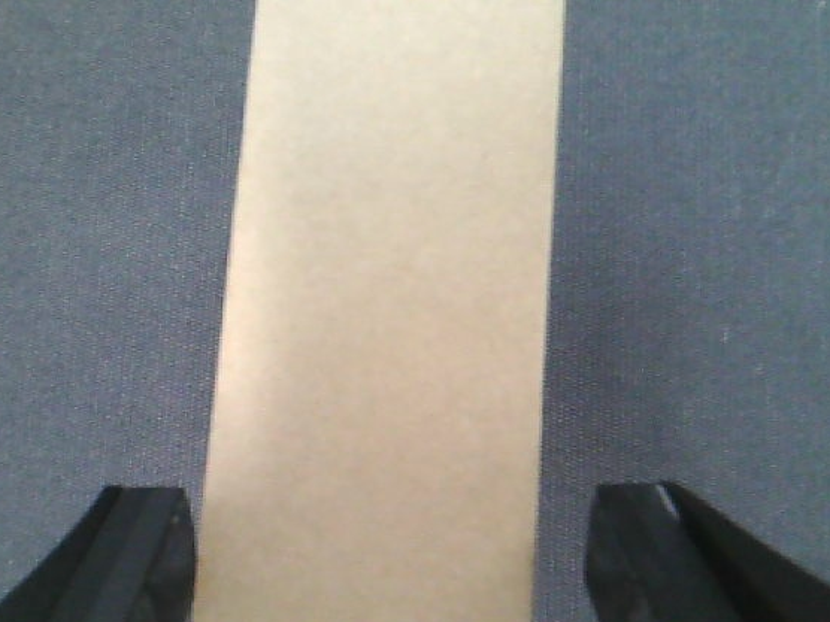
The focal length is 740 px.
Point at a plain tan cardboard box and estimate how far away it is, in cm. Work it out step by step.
Pixel: (366, 539)
Edges: (221, 348), (540, 364)
Apparent size = sqrt((540 - 221)^2 + (364 - 348)^2) = 319 px
Physical size: about 4.4 cm
Distance = focal length * physical size / apparent size = 740 * 4.4 / 319 = 10.2 cm
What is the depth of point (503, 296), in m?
0.102
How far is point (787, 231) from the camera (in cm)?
27.4
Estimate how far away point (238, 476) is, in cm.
10.0
